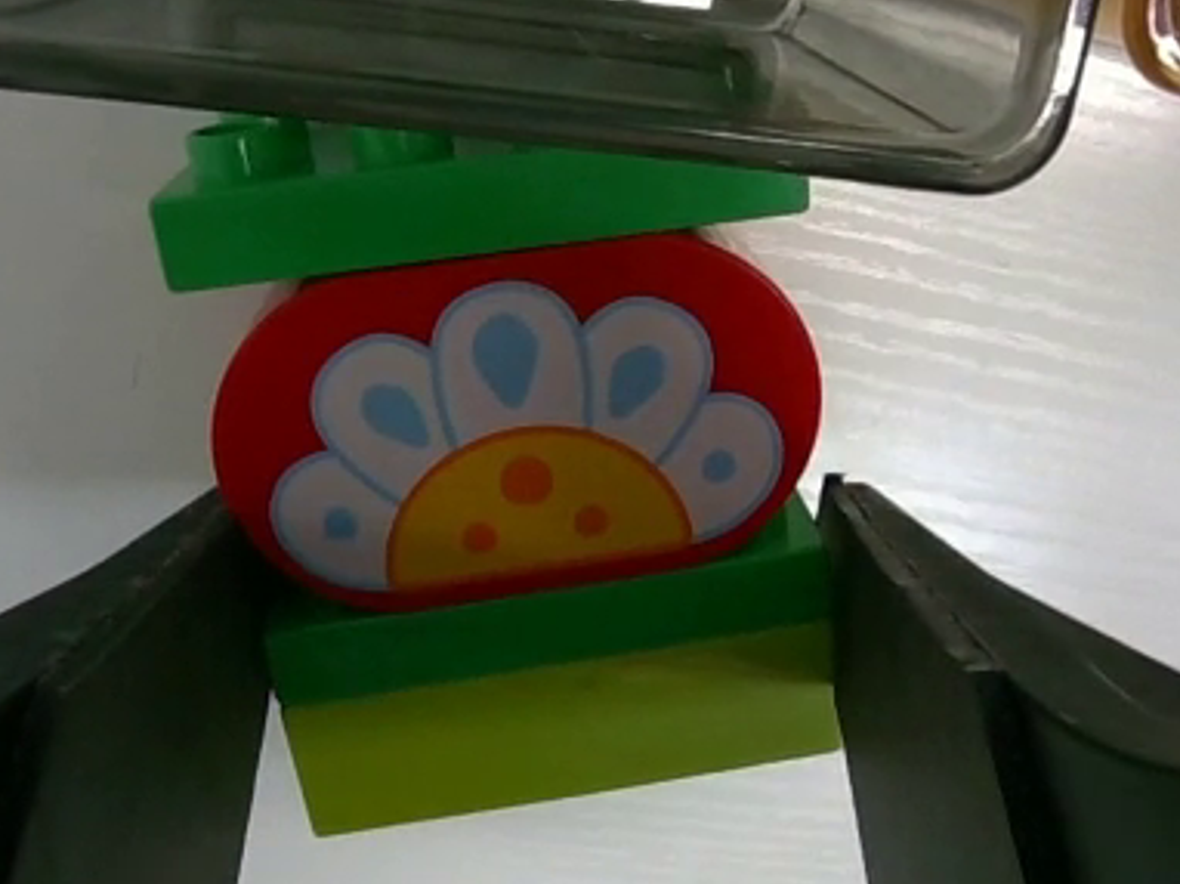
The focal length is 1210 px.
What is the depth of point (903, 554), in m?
0.114
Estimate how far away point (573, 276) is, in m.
0.118
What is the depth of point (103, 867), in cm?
9.2
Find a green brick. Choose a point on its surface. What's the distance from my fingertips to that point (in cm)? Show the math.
Where the fingertips would meet: pixel (555, 505), depth ≈ 14.9 cm
Green brick: pixel (739, 700), depth ≈ 13.5 cm
Forward = object depth - fingertip depth = 13.5 - 14.9 = -1.4 cm
Right of the fingertips ≈ 2.1 cm
Down from the fingertips ≈ 2.0 cm
Total distance = sqrt(forward^2 + right^2 + down^2) = sqrt((-1.4)^2 + 2.1^2 + 2.0^2) = 3.2 cm
